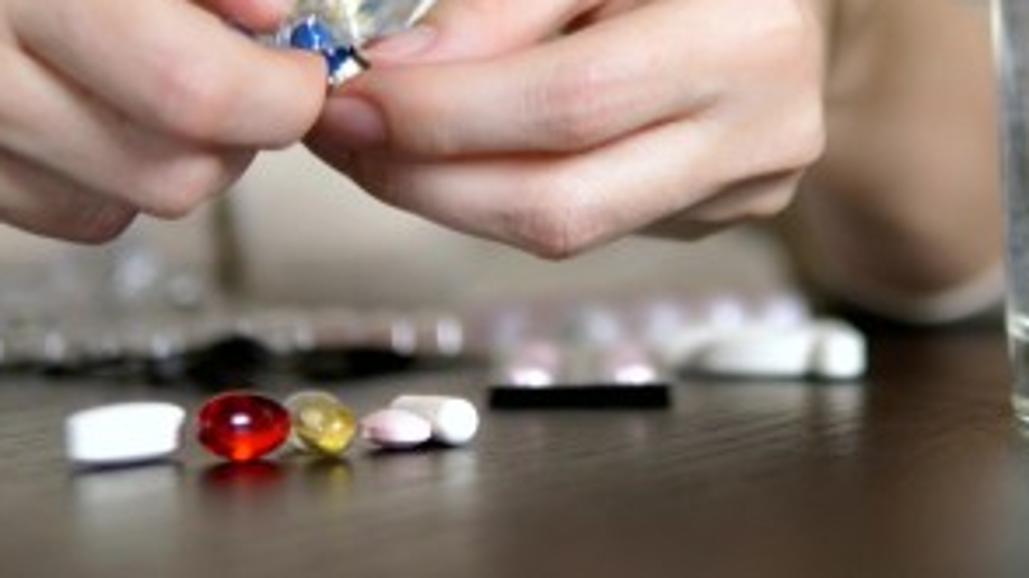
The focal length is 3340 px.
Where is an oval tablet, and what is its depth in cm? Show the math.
Position in the image: (124, 432)
Edges: (68, 439), (180, 425)
Size in the image = sqrt((180 - 68)^2 + (439 - 425)^2) = 113 px
True size ≈ 1.8 cm
Distance from the camera = focal length * true size / size in the image = 3340 * 1.8 / 113 = 53.2 cm
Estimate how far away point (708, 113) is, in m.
0.60
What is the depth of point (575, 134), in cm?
57.0
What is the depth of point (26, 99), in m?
0.52
